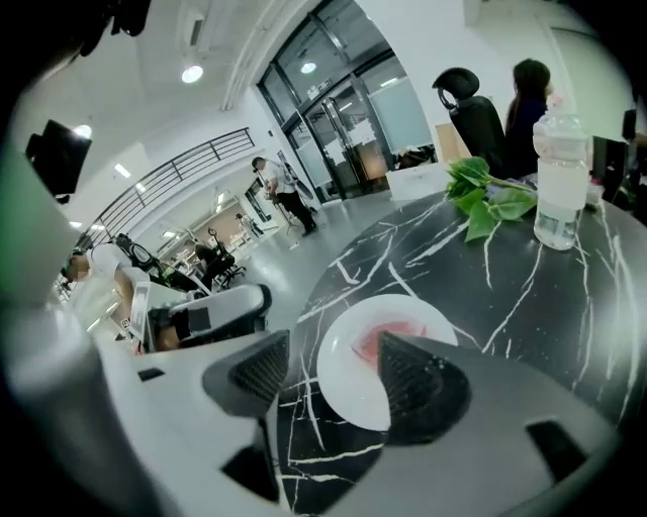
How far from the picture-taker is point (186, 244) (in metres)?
2.363

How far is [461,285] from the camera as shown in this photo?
0.536 ft

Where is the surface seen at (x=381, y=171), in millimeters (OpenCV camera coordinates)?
(1214, -1945, 3075)

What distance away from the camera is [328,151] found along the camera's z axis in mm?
3528

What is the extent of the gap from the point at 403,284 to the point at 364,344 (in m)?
0.109

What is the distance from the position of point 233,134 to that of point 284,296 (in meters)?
5.625

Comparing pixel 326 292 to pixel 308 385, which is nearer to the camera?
pixel 308 385

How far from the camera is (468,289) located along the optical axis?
15.4cm

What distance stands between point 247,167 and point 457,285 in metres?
5.959

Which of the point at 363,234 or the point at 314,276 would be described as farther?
the point at 314,276

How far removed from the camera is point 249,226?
527.1cm

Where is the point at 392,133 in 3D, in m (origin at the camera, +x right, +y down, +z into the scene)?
(1.285, -2.446, 2.400)

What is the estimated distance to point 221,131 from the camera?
3.537 m

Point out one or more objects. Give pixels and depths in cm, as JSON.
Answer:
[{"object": "meat", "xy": [372, 343], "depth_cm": 16.0}]

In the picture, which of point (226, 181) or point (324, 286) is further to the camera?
point (226, 181)

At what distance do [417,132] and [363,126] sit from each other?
111.5cm

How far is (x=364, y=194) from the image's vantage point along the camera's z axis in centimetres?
377.6

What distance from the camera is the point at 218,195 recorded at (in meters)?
5.010
